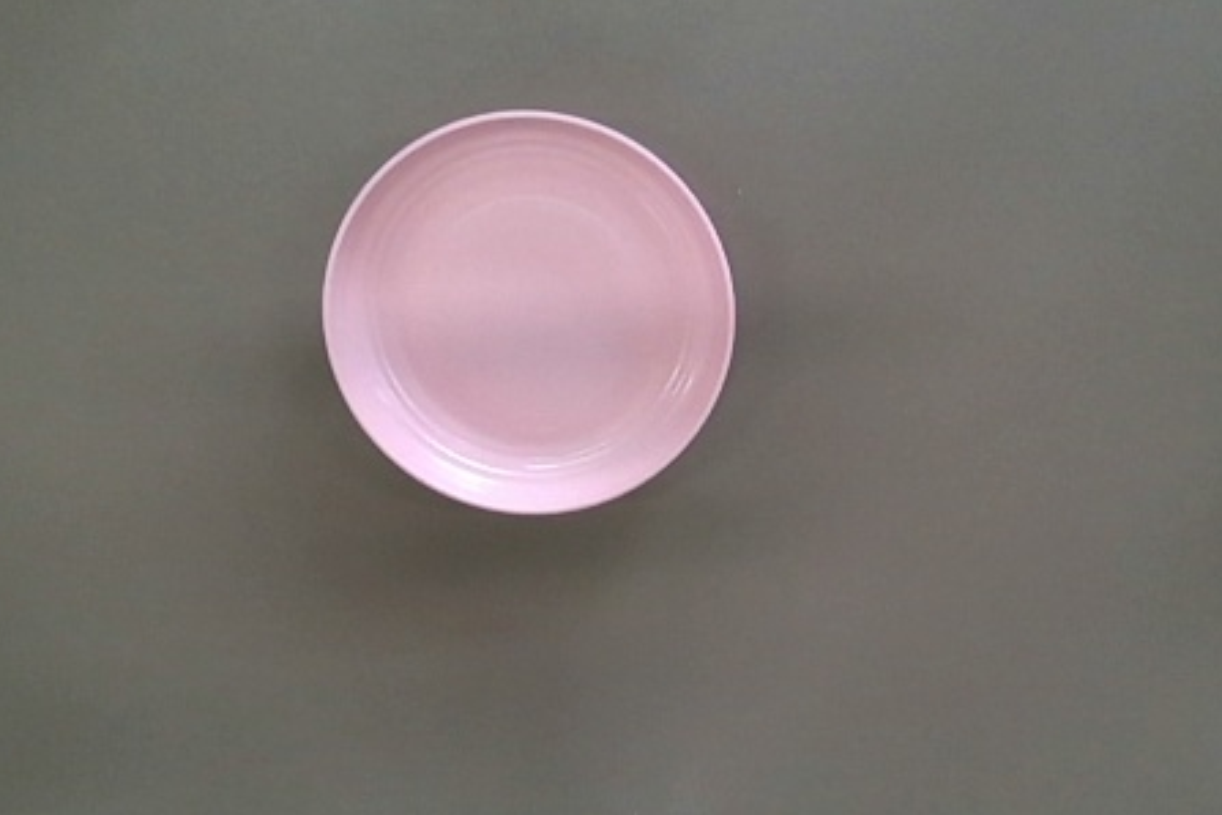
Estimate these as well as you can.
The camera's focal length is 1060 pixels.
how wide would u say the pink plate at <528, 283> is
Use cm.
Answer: 19.7 centimetres
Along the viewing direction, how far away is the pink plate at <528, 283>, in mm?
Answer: That's 527 millimetres.
